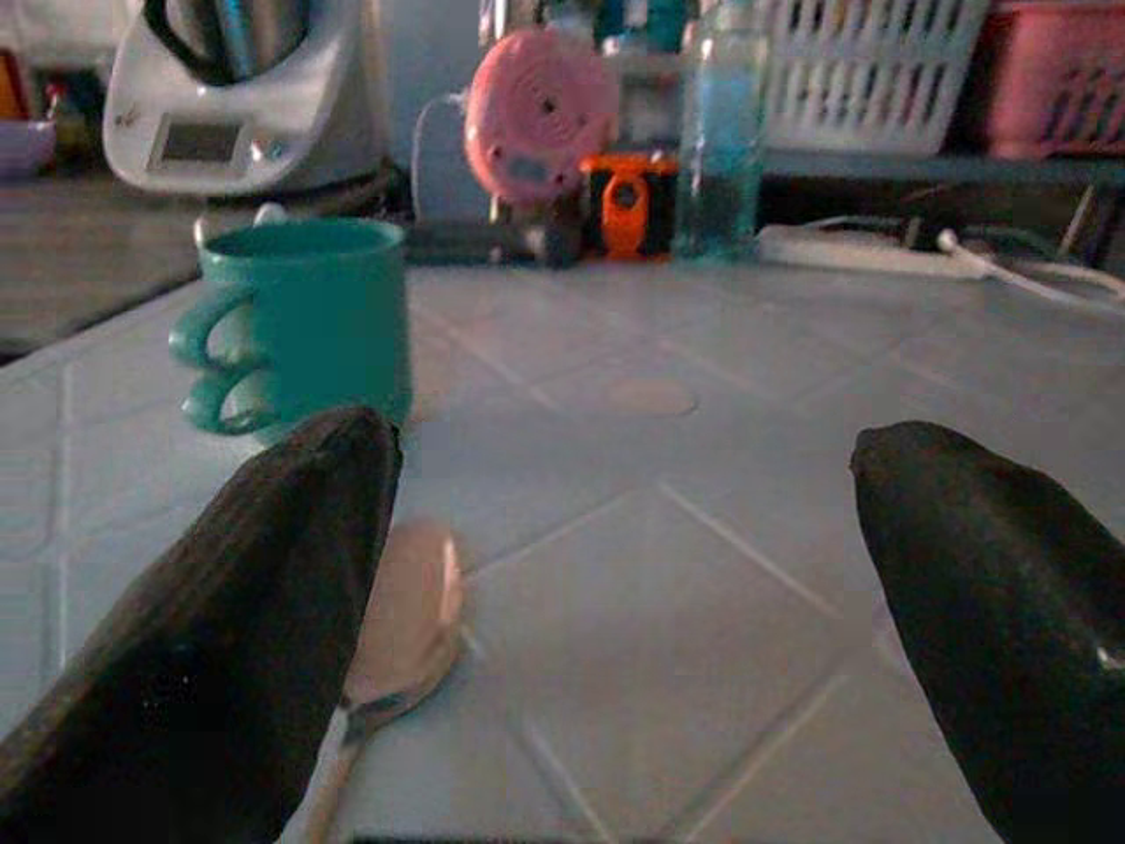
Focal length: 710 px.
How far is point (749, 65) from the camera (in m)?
0.539
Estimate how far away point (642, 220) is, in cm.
58.7
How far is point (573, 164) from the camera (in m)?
0.624
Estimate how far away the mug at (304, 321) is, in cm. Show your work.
Real size ~ 8.6 cm
Edges: (173, 328), (409, 316)
Size in pixels = sqrt((409 - 173)**2 + (328 - 316)**2) = 236 px
Depth = focal length * real size / size in pixels = 710 * 8.6 / 236 = 25.9 cm
